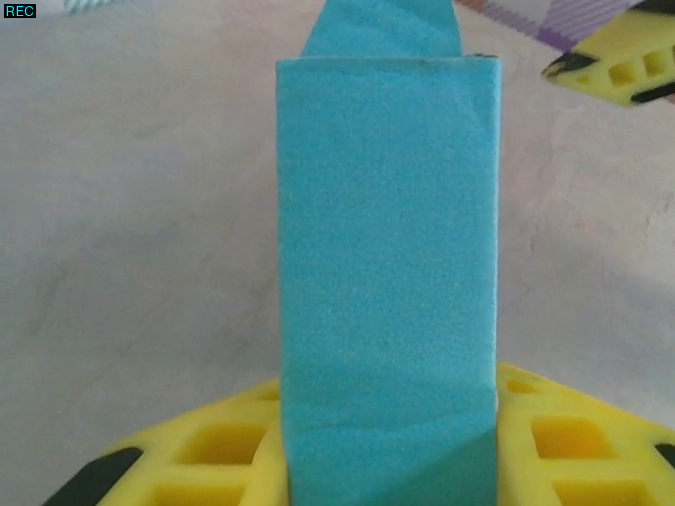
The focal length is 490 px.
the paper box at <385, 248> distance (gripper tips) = 1.6 inches
